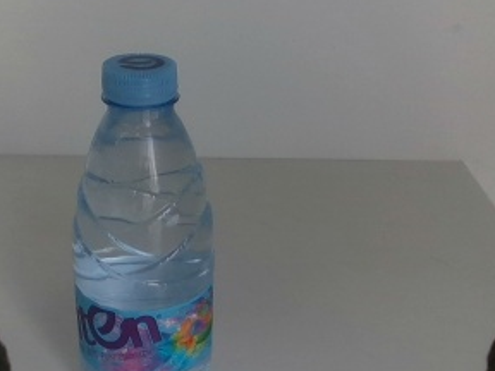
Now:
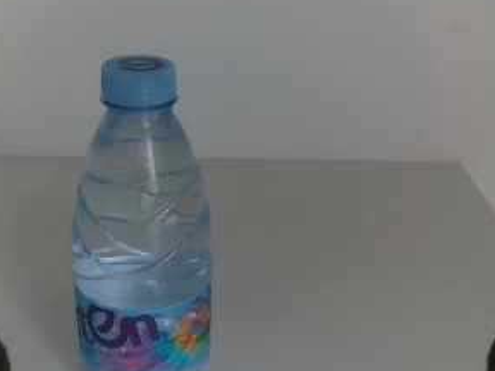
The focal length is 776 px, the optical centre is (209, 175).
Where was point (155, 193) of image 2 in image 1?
[156, 192]
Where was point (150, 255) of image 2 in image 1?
[151, 255]
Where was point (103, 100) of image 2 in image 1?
[104, 99]
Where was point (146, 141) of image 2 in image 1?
[148, 140]
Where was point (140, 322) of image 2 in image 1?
[141, 323]
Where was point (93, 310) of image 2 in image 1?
[94, 310]
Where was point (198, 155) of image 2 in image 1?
[200, 154]
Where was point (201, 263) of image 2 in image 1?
[203, 264]
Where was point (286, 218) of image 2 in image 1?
[287, 218]
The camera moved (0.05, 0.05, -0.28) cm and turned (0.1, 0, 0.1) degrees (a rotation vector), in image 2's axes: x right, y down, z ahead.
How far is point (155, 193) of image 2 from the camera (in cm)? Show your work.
Same point in image 1: (156, 192)
Lens distortion: small
Without the rotation = (156, 192) rotated by (-0.1, 0, -0.1) degrees = (156, 193)
Shift in x = 156 − 155 = 1 px, too small to triangulate
Estimated depth ≈ 33.5 cm
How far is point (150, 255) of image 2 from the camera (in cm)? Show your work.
Same point in image 1: (151, 255)
Lens distortion: small
Without the rotation = (151, 255) rotated by (-0.1, 0, -0.1) degrees = (151, 256)
Shift in x = 151 − 150 = 1 px, too small to triangulate
Estimated depth ≈ 33.9 cm
